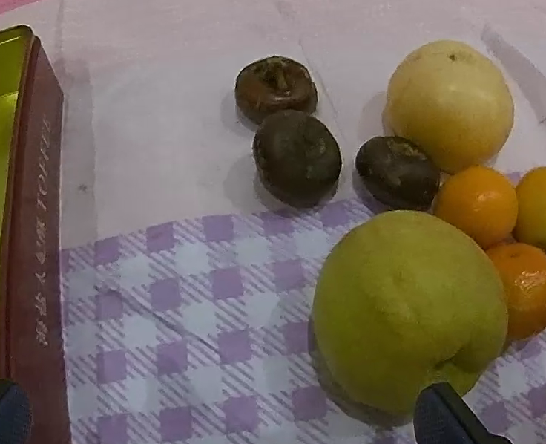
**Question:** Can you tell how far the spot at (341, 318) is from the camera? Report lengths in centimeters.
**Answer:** 13.0 centimeters

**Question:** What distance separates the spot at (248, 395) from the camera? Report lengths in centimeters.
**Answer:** 15.7 centimeters

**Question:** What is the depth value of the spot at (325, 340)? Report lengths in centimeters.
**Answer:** 13.5 centimeters

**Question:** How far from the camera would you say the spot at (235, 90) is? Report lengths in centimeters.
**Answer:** 21.7 centimeters

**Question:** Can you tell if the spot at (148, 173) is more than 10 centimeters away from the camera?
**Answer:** yes

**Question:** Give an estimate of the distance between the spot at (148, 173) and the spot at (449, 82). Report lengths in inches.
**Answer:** 5.7 inches

